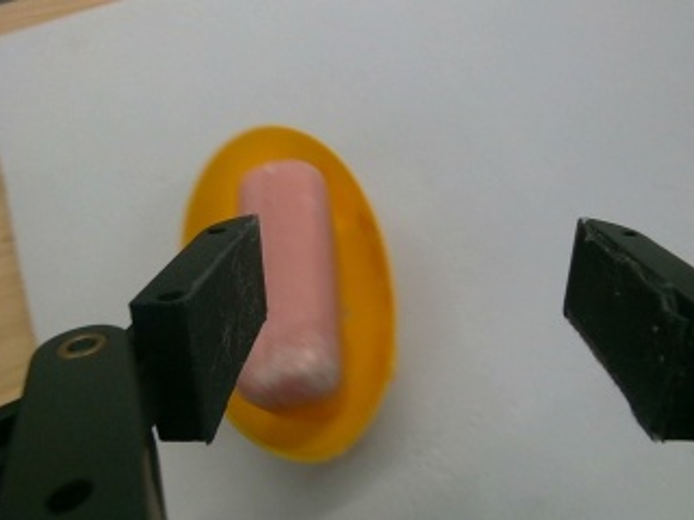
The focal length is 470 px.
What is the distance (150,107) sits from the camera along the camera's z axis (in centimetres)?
27.6

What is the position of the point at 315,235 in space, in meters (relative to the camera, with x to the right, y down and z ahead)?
(-0.011, -0.009, 0.172)

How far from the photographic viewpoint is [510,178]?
0.246m

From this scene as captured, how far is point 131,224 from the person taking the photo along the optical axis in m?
0.243

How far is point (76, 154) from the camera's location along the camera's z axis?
0.264 metres

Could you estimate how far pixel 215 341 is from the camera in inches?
3.36

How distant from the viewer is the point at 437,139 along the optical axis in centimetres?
25.9

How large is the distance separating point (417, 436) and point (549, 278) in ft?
0.322

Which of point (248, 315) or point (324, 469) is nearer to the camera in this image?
point (248, 315)

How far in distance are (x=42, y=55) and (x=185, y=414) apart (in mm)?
305

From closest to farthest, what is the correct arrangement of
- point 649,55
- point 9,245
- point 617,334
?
point 617,334
point 9,245
point 649,55

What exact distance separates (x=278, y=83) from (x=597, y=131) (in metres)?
0.187

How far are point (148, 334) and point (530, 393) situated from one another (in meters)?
0.169

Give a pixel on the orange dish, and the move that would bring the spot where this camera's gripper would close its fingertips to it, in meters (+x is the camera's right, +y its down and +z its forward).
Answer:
[367,304], offset (-0.005, 0.022, 0.082)

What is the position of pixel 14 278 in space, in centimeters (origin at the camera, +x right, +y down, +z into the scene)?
(-16.5, 0.9, 24.7)

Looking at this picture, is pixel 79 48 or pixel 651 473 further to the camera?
pixel 79 48

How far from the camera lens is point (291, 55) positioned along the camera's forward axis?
29.1 centimetres

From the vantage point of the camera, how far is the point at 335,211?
0.197m
